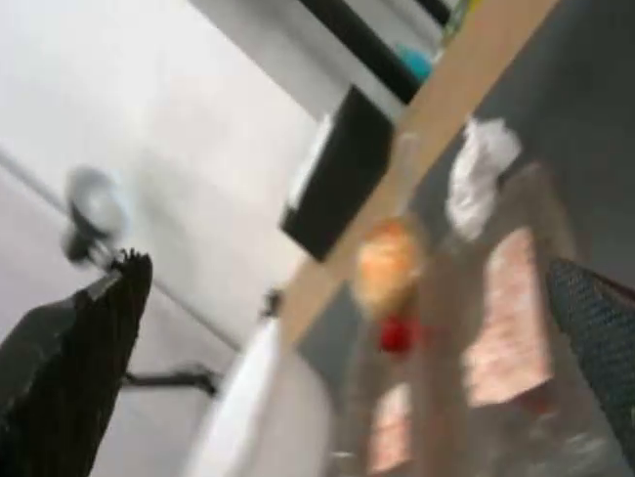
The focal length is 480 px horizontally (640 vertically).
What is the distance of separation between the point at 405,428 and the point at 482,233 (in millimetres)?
142

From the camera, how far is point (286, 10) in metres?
1.030

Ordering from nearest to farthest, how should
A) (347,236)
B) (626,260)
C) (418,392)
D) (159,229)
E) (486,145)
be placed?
(626,260) → (418,392) → (486,145) → (347,236) → (159,229)

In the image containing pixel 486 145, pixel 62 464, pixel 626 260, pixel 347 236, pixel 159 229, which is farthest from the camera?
pixel 159 229

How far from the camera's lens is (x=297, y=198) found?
85.1 cm

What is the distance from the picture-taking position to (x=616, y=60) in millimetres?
352

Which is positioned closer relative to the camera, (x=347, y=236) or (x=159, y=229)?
(x=347, y=236)

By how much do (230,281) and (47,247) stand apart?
18.48 inches

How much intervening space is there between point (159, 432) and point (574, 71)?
3.719 feet

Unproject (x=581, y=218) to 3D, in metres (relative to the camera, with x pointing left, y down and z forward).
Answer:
(-0.171, -0.009, 0.309)

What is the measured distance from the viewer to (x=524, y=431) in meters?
0.270

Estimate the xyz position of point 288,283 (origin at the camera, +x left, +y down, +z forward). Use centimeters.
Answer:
(6.6, 7.8, 107.8)

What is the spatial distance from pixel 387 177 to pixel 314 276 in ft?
0.722

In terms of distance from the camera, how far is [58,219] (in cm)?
115.8

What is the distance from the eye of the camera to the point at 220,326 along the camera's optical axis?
1.201 meters

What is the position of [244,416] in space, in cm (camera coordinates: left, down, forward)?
(9.2, 17.0, 59.5)

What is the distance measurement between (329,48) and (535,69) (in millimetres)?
666

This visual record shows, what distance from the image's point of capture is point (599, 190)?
0.308 metres

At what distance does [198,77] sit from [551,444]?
799mm

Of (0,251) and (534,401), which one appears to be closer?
(534,401)

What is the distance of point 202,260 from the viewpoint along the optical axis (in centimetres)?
110.6

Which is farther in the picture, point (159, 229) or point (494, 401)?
point (159, 229)

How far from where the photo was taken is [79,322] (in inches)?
3.77
